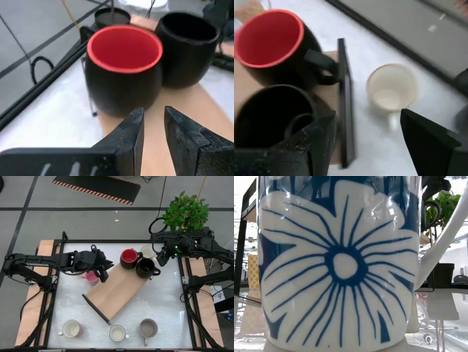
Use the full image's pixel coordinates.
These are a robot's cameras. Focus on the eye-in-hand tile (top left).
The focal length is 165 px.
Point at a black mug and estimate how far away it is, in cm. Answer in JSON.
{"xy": [186, 46], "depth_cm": 21.4}
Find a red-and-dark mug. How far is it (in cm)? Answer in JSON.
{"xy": [122, 69], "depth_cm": 16.6}
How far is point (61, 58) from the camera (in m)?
1.865
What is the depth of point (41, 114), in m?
0.400
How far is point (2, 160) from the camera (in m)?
0.035
